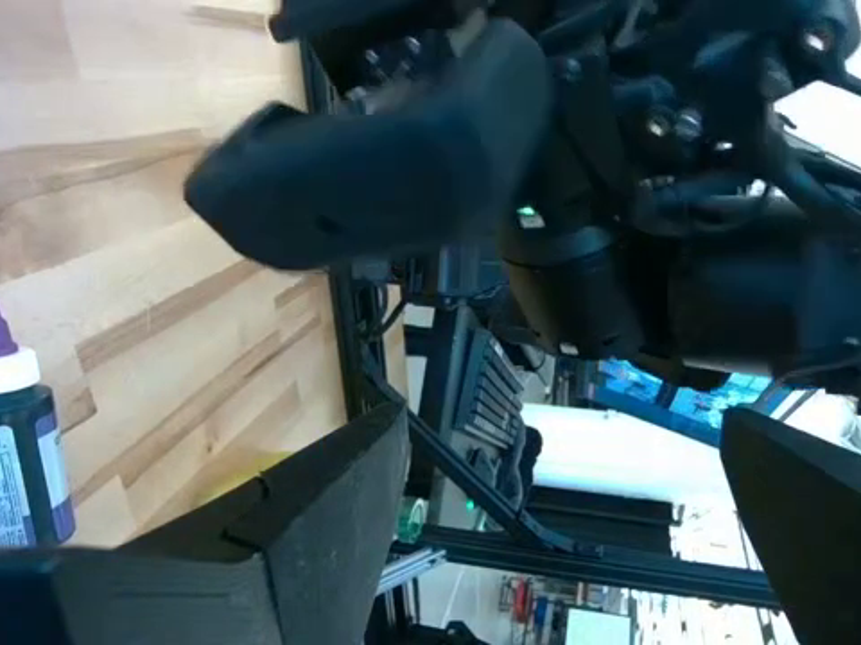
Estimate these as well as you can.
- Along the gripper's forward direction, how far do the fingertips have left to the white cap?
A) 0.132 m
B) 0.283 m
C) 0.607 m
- A
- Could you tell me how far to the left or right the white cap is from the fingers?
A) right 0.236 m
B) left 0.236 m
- B
